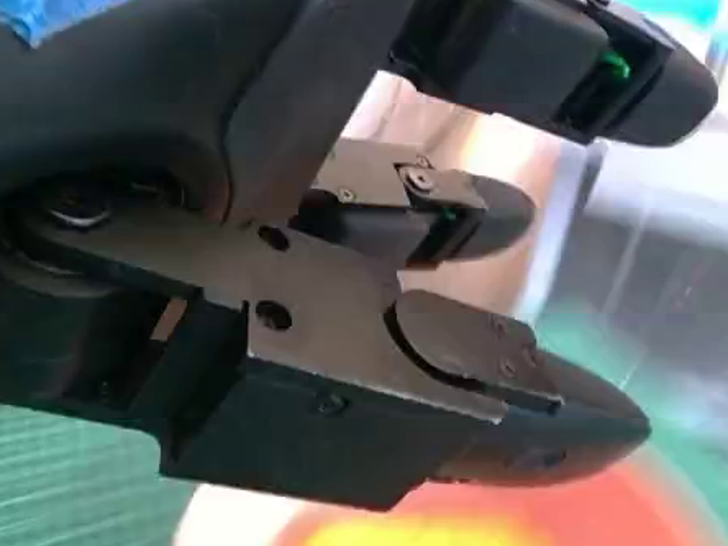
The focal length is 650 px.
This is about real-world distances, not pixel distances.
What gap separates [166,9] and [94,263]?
0.023m

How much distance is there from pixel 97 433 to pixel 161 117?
1.220 ft

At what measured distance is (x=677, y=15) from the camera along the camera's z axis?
0.966 m

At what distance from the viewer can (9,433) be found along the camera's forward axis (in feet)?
1.252

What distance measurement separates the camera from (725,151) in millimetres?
939

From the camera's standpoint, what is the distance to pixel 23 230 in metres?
0.057

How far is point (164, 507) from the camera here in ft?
1.145

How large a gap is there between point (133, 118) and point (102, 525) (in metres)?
0.330

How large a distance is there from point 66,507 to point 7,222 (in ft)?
1.098

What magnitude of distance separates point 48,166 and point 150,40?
14mm

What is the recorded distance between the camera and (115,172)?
64 mm

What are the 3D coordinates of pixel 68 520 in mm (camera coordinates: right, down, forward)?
(-150, 126, 336)

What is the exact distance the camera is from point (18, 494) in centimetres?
34.5

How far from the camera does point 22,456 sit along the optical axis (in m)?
0.368

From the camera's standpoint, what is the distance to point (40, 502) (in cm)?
34.3

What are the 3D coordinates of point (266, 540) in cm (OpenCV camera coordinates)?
(-3.7, 10.3, 25.0)

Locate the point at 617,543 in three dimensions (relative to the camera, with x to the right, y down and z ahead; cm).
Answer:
(11.0, 11.8, 27.3)

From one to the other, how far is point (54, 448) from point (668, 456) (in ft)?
1.278
